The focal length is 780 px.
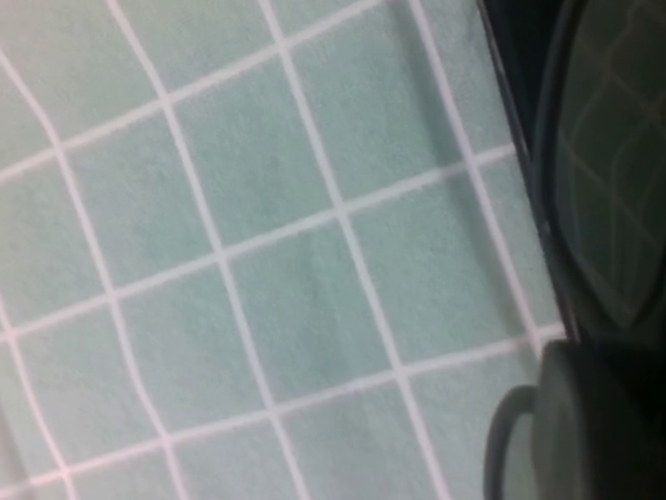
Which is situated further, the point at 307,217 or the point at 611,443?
the point at 307,217

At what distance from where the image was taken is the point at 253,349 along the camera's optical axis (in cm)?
22.4

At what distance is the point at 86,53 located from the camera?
0.740ft

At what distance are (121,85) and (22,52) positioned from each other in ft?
0.105

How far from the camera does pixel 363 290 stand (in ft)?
0.699

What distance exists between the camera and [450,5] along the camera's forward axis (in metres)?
0.200

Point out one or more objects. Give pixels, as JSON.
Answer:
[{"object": "lens", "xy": [621, 182]}]

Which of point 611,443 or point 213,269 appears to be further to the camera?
point 213,269

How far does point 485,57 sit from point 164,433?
14.2 centimetres

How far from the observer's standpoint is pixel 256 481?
22.8 centimetres

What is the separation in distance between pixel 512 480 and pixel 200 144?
125mm

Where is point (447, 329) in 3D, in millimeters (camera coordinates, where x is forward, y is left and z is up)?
(208, -30, -21)

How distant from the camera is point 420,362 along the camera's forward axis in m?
0.211

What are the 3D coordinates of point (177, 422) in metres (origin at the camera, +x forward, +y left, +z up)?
(0.233, 0.047, -0.052)

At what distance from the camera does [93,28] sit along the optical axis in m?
0.223

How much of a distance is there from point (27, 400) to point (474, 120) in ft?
0.533

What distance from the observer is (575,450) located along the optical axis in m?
0.102
